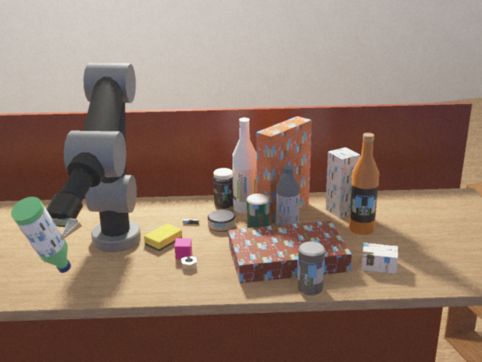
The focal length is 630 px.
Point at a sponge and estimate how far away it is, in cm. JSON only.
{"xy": [163, 237], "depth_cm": 179.8}
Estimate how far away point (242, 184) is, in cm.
194.7
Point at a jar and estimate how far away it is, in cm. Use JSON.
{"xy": [223, 188], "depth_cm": 198.8}
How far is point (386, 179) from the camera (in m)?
2.269
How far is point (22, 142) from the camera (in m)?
2.164
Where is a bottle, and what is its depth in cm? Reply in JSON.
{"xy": [288, 198], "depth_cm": 182.8}
